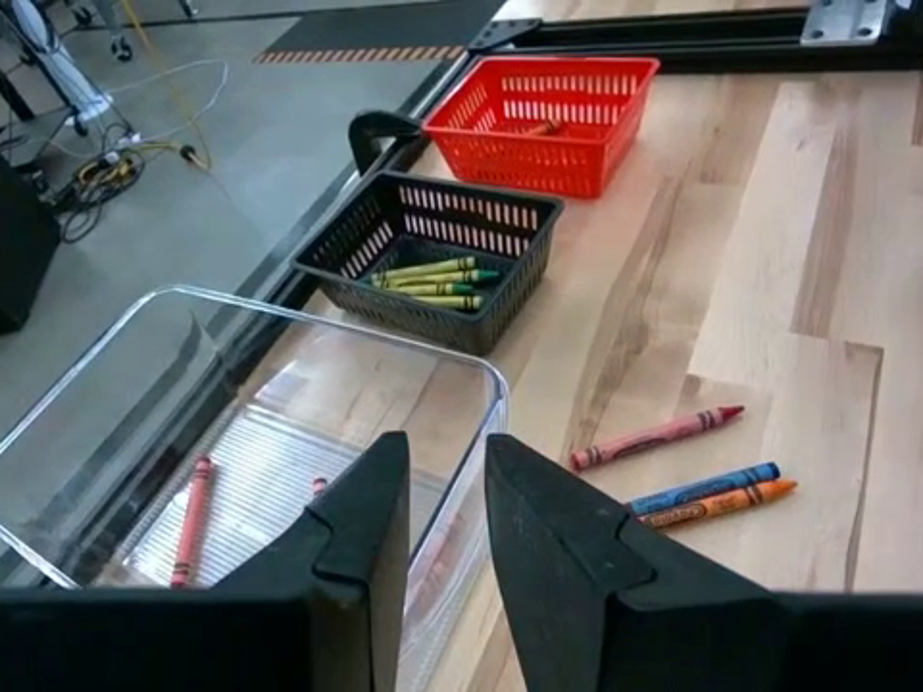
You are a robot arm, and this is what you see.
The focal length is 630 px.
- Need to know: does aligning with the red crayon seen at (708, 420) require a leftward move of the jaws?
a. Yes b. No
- b. No
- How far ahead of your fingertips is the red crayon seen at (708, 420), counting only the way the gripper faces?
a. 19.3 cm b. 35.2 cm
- a. 19.3 cm
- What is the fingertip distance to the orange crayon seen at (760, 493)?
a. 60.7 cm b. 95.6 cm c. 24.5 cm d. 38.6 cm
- c. 24.5 cm
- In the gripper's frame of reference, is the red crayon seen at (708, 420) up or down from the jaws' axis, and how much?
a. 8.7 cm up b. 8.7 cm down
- b. 8.7 cm down
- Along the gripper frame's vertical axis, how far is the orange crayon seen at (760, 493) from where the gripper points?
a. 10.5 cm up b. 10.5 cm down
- b. 10.5 cm down
